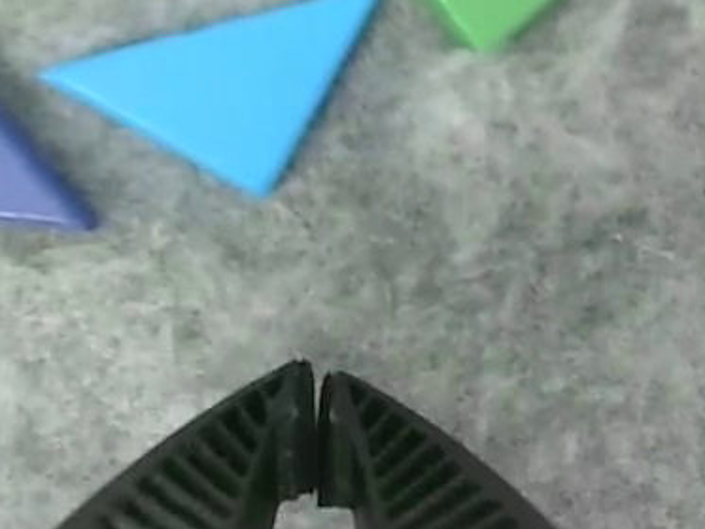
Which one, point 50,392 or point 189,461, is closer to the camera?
point 189,461

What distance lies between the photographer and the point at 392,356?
0.129 metres

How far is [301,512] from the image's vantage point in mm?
132

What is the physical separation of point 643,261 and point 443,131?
1.44 inches

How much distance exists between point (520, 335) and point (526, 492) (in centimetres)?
2.5

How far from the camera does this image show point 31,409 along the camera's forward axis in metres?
0.129

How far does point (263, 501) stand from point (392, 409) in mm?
21

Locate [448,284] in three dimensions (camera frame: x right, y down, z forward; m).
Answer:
(0.015, 0.003, 0.128)

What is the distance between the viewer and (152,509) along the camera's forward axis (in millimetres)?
96

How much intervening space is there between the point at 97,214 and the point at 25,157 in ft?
0.043

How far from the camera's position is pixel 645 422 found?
0.431 ft

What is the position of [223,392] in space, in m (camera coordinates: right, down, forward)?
(-0.019, 0.019, 0.130)

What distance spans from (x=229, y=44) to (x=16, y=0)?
3.2cm

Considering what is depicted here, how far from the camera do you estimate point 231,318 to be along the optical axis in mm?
128

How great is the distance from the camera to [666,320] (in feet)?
0.425

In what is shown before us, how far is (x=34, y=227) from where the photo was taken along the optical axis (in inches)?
4.96

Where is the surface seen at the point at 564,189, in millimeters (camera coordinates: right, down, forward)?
(32, -11, 127)

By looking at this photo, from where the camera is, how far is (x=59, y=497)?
13.1 cm

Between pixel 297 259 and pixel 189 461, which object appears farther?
pixel 297 259
